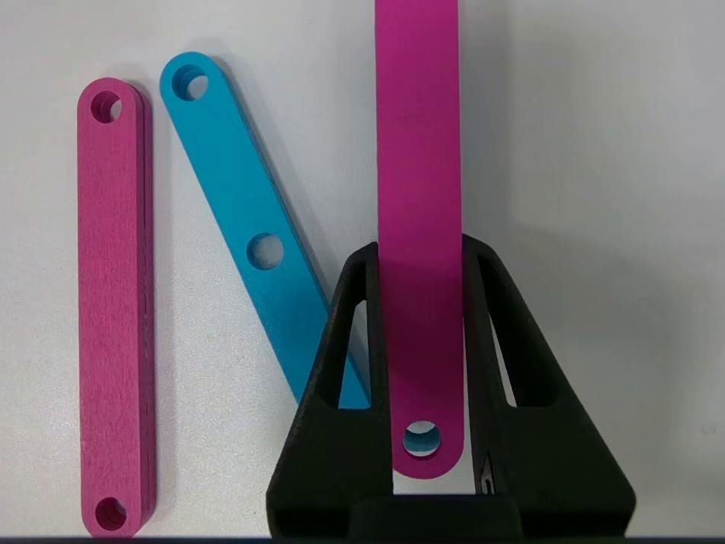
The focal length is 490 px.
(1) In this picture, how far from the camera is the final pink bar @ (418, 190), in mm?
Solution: ~114 millimetres
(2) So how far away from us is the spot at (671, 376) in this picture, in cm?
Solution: ~12.3 centimetres
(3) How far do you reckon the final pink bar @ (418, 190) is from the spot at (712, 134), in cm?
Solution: ~8.1 centimetres
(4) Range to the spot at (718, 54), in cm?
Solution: ~12.6 centimetres
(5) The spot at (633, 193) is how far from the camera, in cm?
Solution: ~12.7 centimetres
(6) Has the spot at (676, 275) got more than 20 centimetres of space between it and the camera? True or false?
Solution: false
